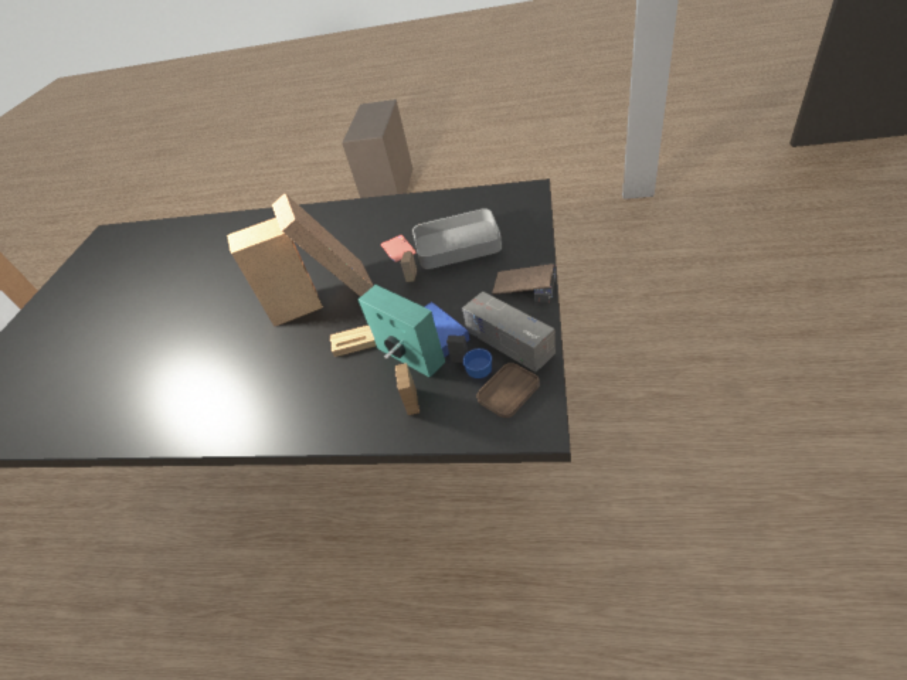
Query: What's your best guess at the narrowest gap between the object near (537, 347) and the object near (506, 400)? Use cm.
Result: Roughly 1.0 cm
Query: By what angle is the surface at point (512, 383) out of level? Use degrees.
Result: Roughly 0 deg
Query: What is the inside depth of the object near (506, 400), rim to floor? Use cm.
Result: Roughly 0.8 cm
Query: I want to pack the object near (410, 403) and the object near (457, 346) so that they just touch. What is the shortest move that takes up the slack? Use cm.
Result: Roughly 8.2 cm
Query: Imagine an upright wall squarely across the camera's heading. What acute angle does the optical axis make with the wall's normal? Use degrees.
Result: Roughly 46 deg
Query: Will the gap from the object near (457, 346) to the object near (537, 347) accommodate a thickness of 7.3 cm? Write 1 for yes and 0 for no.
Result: 0
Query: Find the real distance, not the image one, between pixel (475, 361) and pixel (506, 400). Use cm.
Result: Roughly 10.1 cm
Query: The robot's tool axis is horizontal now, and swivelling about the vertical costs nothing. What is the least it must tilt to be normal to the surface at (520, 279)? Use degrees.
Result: Roughly 78 deg
